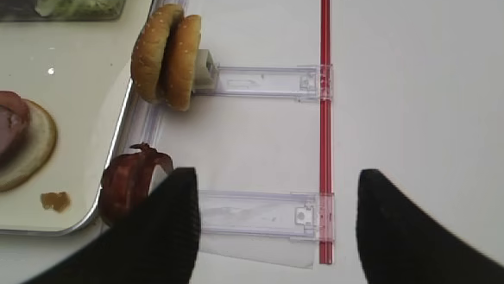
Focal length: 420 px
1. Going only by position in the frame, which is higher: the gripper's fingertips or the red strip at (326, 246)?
the gripper's fingertips
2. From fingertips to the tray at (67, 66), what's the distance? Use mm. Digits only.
389
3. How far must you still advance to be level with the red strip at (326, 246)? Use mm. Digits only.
165
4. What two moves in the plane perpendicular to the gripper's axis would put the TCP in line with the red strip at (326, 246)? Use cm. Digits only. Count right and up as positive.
[3.9, -16.8]
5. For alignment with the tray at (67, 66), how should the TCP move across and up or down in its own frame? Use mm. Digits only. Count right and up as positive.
[-215, -70]
